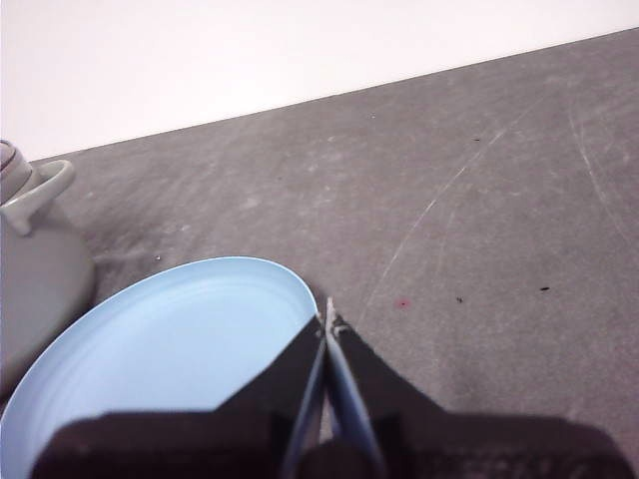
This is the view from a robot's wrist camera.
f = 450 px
<question>up or down in the picture so the gripper points at the plate at (x=170, y=350)
If something is missing from the image, reply none.</question>
<answer>down</answer>
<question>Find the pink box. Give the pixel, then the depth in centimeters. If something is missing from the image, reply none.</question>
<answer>none</answer>
